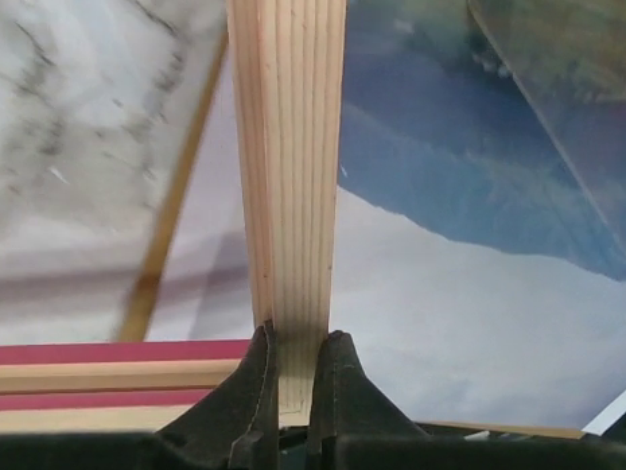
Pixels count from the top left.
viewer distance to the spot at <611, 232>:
0.221 metres
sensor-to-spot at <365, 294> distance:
0.217 metres
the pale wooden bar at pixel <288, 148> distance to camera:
0.099 metres
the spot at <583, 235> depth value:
0.218 metres
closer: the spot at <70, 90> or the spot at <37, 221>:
The spot at <70, 90>
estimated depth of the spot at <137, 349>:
0.171 metres
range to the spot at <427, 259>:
0.211 metres
